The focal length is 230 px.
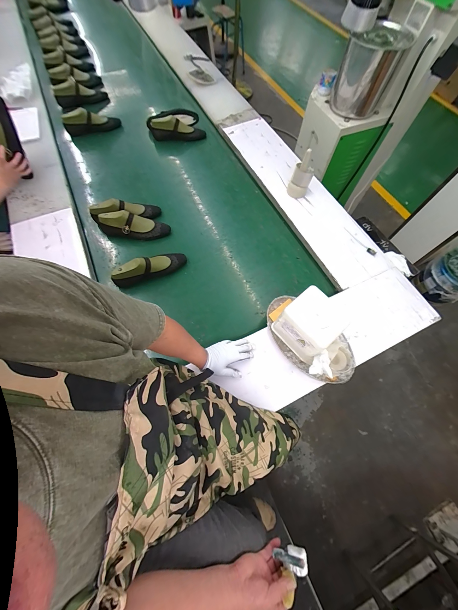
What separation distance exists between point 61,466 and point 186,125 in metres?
1.625

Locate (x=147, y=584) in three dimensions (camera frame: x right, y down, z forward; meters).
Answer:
(-0.133, 0.459, 0.370)

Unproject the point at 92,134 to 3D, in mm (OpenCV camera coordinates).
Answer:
(-845, -1058, 1401)

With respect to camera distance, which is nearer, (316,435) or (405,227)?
(316,435)

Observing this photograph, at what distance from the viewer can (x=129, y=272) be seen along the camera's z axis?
2.762ft

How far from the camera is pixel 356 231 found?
96.2 centimetres

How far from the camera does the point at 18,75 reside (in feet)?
4.819

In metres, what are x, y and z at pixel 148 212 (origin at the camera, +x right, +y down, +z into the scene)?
(-0.369, -0.426, 1.042)

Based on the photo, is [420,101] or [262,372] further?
[420,101]

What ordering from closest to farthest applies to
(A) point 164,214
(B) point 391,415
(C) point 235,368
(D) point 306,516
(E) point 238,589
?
1. (E) point 238,589
2. (C) point 235,368
3. (A) point 164,214
4. (D) point 306,516
5. (B) point 391,415

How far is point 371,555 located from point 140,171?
2.289 m

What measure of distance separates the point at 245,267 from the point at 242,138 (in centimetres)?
84.3

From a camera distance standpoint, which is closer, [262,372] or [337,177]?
[262,372]

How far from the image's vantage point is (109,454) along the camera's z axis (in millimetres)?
232

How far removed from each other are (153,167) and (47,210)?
57.9cm

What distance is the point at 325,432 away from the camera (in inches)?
52.59

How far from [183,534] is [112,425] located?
1.442ft

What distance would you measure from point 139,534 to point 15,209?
131.8 centimetres

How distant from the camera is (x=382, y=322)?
31.58 inches

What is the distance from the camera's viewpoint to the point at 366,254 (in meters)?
0.913

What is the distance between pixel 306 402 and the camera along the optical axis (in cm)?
139.1

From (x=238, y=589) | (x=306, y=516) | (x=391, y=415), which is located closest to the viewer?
(x=238, y=589)

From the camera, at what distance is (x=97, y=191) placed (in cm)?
116.5
